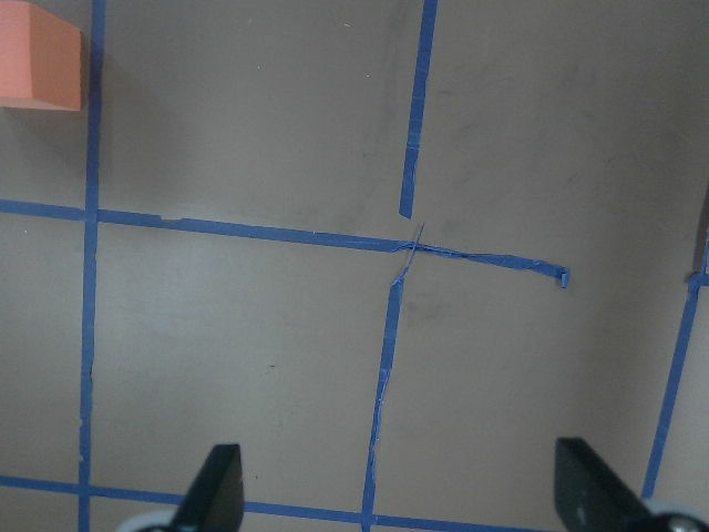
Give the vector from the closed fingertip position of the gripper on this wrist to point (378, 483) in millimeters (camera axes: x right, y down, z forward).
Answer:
(4, 132, 284)

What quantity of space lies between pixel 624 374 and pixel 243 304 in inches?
12.63

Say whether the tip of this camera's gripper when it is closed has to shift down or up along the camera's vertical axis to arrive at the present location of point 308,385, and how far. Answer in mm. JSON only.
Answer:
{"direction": "down", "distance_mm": 43}

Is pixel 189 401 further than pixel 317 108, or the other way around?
pixel 189 401

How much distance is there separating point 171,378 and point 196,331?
47mm

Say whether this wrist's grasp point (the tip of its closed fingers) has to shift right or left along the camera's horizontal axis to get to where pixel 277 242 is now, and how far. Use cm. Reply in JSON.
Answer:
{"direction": "left", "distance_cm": 7.7}

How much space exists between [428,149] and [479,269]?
0.342 ft

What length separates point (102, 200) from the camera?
0.402m

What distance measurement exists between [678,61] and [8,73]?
0.470 m

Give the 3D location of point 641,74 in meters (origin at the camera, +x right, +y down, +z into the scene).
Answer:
(0.212, -0.142, 0.384)

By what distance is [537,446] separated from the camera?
43.7 cm

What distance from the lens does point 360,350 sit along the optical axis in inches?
16.67

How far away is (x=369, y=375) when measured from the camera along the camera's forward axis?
0.427 m

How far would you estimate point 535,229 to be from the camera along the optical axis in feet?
1.330

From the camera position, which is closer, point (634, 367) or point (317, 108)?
point (317, 108)

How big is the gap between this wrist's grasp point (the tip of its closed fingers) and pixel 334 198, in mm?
268

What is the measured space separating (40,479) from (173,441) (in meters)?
0.127

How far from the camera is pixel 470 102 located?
389 mm

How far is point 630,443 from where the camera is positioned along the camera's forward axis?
43.6 cm

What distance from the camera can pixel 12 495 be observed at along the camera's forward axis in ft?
1.472

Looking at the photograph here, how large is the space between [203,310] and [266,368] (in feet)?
0.231

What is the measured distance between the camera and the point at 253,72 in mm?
385

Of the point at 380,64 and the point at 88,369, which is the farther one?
the point at 88,369

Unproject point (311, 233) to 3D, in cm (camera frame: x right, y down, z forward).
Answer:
(-3.9, -2.3, 40.7)

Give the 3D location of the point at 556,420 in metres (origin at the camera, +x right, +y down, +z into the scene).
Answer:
(0.165, 0.134, 0.433)
